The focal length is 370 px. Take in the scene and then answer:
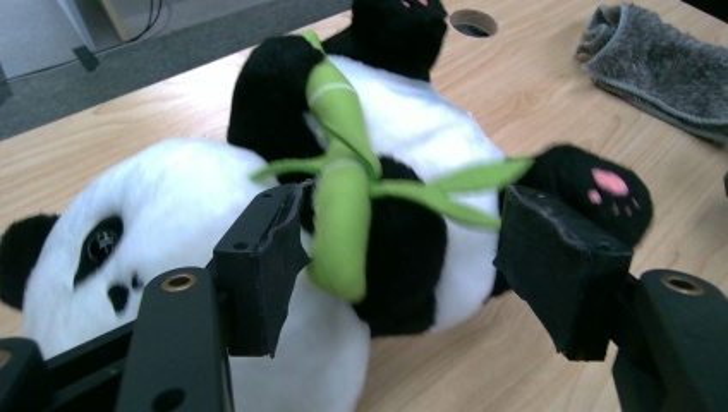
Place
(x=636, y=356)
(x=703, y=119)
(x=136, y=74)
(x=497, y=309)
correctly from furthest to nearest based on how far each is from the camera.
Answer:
1. (x=136, y=74)
2. (x=703, y=119)
3. (x=497, y=309)
4. (x=636, y=356)

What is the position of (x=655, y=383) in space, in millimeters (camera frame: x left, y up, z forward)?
(-48, -29, 61)

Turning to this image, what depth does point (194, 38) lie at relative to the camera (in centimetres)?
132.8

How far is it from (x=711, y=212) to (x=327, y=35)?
339mm

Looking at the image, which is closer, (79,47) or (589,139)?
(589,139)

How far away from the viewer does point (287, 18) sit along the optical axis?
1447 millimetres

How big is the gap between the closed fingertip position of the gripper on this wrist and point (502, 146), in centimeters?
20.6

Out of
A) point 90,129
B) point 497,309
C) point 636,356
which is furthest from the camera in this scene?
point 90,129

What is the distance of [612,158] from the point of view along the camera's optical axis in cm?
28.9

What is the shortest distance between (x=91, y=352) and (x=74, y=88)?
1445 millimetres

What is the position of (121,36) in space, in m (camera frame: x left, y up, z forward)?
(0.837, 0.583, 1.271)

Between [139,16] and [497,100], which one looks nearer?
[497,100]

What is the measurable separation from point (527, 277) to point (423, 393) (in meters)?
0.127

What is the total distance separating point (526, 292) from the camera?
91 mm

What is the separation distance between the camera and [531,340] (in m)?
0.209

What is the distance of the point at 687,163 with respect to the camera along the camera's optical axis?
0.293 meters

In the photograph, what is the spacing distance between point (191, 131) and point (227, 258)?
0.233 metres

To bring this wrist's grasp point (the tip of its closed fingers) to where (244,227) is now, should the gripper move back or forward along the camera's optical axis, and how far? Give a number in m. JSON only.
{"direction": "back", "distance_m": 0.033}

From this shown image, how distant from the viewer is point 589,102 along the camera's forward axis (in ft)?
1.063

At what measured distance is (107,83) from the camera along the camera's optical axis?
117.8 centimetres

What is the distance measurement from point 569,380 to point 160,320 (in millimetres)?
214

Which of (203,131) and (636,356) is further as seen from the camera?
(203,131)

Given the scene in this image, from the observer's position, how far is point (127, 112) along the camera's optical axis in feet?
0.898

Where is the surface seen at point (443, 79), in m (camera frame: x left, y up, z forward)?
(-0.069, 0.110, 0.325)

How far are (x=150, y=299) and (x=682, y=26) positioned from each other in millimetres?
552

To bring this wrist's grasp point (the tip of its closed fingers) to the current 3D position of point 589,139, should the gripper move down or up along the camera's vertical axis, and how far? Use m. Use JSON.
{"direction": "up", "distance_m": 0.056}

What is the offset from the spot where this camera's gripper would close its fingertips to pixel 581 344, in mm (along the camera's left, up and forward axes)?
(-34, -26, -38)
